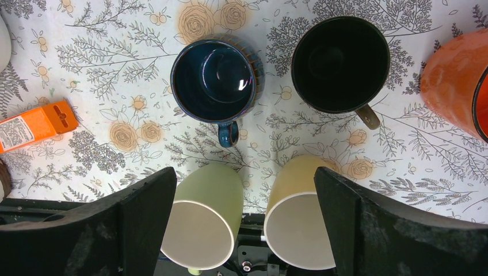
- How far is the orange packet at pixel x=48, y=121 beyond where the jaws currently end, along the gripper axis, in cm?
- about 12.9 cm
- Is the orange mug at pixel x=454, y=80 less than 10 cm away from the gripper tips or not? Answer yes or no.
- no
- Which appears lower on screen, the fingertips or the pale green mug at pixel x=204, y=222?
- the pale green mug at pixel x=204, y=222
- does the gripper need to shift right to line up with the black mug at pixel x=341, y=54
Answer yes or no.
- yes
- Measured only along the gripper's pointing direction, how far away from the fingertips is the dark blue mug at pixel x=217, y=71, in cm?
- about 15.2 cm
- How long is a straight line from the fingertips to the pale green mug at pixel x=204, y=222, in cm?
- about 15.9 cm
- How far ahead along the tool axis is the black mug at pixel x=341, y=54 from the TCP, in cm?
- about 14.0 cm
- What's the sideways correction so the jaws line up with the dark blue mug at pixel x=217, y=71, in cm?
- left 3.1 cm
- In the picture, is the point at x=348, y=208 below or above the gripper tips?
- below
